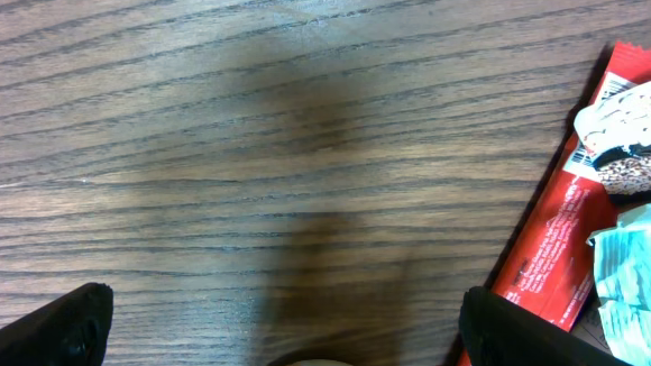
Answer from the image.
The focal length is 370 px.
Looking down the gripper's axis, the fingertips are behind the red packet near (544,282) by 3 centimeters.
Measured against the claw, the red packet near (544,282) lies right.
